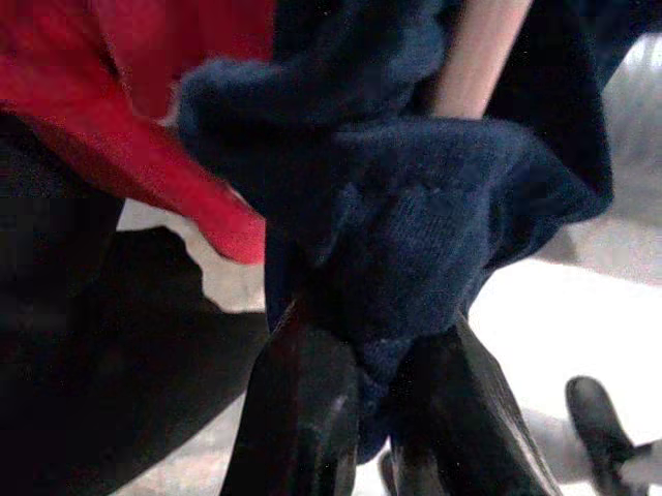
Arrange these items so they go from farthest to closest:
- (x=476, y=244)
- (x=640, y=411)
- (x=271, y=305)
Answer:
(x=640, y=411), (x=271, y=305), (x=476, y=244)

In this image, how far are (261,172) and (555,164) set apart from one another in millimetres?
48

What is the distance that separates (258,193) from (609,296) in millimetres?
765

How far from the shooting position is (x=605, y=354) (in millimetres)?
646

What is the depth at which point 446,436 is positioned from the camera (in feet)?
0.189

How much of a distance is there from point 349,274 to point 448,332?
0.057 feet

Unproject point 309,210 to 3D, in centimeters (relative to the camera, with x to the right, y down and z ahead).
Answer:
(-0.4, -0.6, 6.3)

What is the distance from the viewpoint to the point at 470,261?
6.1 centimetres

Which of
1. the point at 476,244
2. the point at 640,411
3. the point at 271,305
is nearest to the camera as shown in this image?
the point at 476,244

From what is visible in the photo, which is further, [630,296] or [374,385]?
[630,296]

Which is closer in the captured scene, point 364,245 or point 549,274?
point 364,245

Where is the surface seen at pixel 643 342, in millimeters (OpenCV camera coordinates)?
(485, 145, 650)

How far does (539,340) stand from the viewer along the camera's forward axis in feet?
2.152

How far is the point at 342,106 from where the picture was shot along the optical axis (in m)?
0.058

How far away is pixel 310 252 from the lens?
0.221 feet

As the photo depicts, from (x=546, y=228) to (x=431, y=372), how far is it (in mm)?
43

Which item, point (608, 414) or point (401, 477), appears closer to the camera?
point (401, 477)

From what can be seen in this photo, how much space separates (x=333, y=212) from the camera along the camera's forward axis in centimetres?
6.2

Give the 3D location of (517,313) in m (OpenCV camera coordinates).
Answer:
(0.295, 0.103, 0.669)

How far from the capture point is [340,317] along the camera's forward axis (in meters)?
0.065

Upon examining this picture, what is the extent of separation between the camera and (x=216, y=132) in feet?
0.212

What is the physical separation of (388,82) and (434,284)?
0.029m
